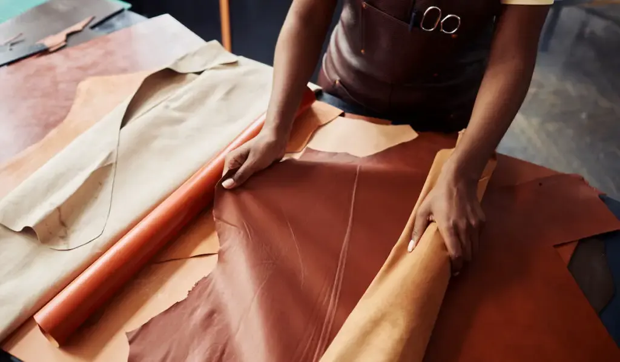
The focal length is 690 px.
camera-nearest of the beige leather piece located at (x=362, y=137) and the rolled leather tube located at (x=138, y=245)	rolled leather tube
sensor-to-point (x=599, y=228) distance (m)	1.26
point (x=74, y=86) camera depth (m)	1.58
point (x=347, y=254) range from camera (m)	1.19
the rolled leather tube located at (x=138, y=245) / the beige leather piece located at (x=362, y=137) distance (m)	0.53
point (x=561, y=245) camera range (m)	1.24
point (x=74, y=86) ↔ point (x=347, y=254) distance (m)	0.80
